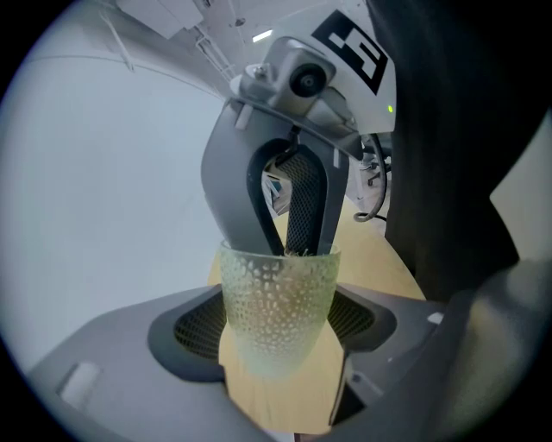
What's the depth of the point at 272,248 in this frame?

~8.5 centimeters

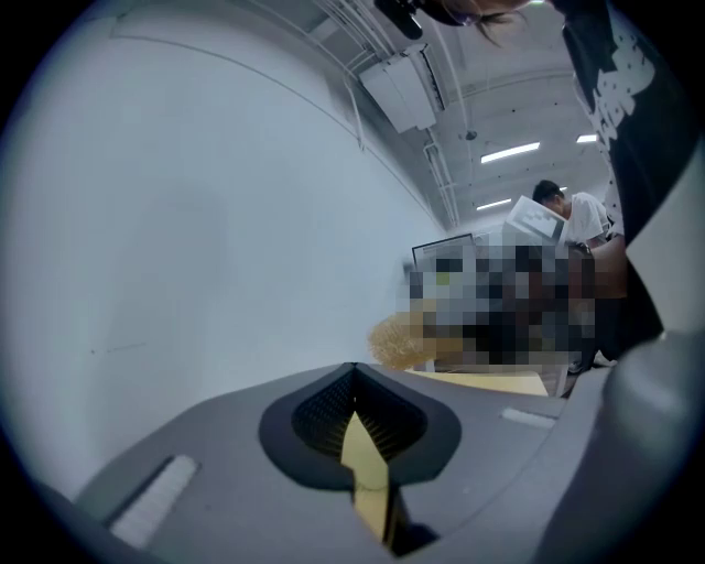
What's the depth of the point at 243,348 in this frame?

~34.4 centimeters

